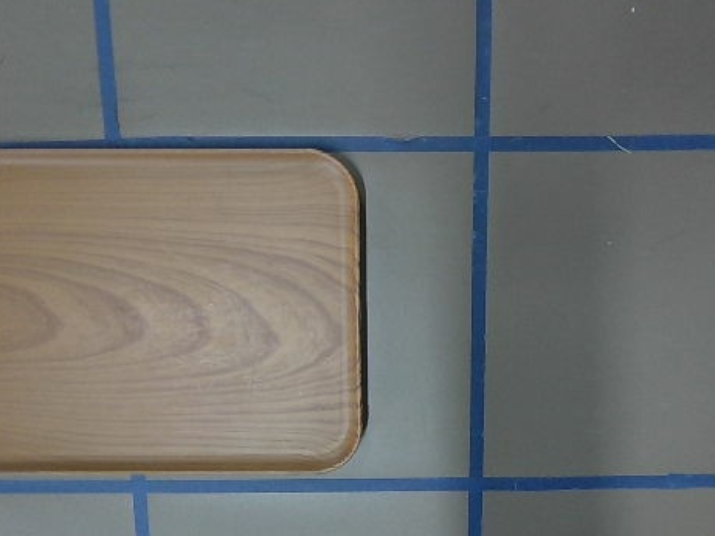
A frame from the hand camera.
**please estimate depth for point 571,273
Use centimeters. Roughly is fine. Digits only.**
48

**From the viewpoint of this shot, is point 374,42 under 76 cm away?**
yes

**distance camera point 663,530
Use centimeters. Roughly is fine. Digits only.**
50

